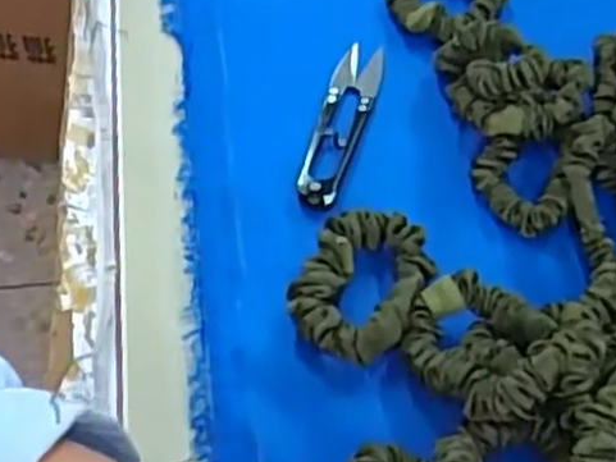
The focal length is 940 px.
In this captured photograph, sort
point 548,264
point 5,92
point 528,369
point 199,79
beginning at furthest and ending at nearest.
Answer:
point 5,92 > point 199,79 > point 548,264 > point 528,369

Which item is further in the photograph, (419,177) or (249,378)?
(419,177)

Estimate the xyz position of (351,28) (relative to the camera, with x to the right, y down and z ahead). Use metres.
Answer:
(0.022, -0.101, 0.471)

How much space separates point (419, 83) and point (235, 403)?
192 millimetres

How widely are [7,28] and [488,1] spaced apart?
790mm

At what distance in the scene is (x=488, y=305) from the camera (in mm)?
362

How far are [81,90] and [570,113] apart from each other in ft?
0.737

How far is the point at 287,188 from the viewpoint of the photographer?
16.18 inches

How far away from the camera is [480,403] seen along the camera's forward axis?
33.0 centimetres

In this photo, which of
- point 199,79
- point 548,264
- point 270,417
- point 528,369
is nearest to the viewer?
point 528,369

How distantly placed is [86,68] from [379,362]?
207mm

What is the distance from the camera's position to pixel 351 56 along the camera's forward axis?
458 millimetres

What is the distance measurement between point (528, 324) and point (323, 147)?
13.3 centimetres

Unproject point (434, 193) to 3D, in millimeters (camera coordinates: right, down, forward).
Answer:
(57, -17, 429)

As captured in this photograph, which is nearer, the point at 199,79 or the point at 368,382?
the point at 368,382

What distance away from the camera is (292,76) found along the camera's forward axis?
451mm

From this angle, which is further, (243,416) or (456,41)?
(456,41)

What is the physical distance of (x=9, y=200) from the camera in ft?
4.209

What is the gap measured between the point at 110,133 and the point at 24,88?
2.691 feet

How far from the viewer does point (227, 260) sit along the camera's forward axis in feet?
1.280

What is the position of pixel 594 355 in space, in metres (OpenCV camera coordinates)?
(0.101, 0.044, 0.336)

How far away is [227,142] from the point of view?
16.78 inches

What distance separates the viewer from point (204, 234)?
399 millimetres
